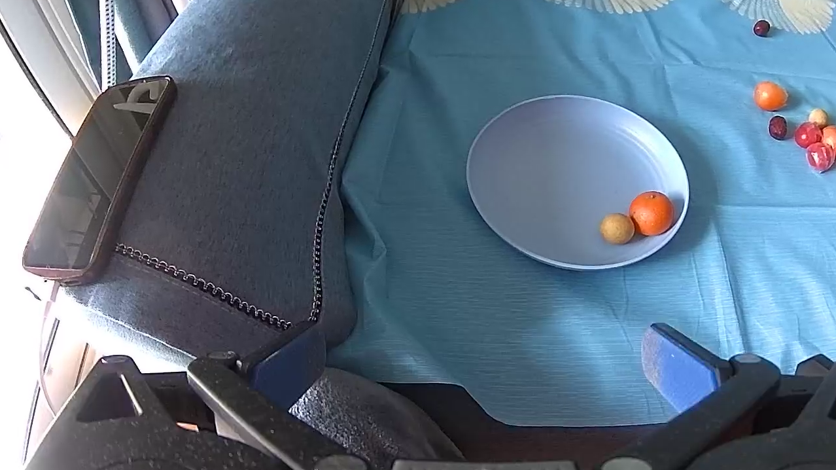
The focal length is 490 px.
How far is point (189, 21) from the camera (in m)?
0.353
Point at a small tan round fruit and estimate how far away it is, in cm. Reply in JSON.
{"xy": [618, 228], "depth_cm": 38.8}
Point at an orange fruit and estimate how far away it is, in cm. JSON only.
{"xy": [651, 211], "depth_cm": 38.7}
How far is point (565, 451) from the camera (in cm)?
30.9
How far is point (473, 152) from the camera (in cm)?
43.2
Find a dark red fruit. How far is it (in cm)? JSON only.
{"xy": [807, 133], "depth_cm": 45.2}
